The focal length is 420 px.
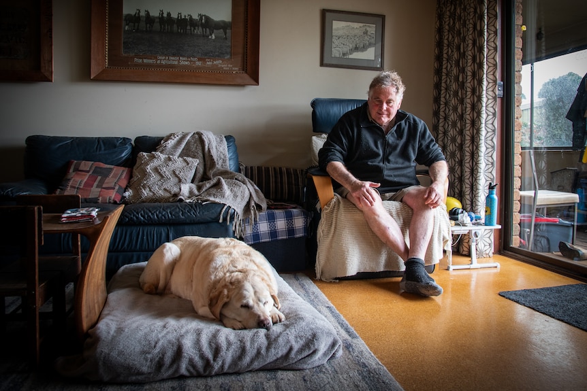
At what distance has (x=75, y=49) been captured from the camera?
3.36m

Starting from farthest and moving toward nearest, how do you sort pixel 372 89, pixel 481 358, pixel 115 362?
pixel 372 89 > pixel 481 358 > pixel 115 362

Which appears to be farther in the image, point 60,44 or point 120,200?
point 60,44

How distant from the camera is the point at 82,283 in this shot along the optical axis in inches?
58.9

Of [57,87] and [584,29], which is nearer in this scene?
[584,29]

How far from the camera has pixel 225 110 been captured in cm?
360

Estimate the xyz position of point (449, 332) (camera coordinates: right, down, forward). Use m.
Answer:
(0.69, 0.61, 1.84)

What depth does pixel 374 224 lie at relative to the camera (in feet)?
8.08

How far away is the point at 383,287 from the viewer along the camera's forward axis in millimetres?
2486

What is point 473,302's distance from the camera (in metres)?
2.24

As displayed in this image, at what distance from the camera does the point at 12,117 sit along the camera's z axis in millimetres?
3320

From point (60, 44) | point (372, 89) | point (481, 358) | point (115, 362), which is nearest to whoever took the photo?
point (115, 362)

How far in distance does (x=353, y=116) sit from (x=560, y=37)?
1618 millimetres

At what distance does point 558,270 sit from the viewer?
113 inches

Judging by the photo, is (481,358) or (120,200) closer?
(481,358)

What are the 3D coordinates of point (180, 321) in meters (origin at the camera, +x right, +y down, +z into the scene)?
(-0.42, 0.46, 1.53)

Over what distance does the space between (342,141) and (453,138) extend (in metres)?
1.28

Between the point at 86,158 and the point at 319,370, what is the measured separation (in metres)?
2.50

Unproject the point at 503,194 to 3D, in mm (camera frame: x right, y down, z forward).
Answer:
(1689, -5, 3361)

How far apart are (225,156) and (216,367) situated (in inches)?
79.1

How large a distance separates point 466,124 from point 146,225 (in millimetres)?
2518

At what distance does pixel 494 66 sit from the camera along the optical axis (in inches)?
125

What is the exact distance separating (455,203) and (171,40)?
8.54 feet
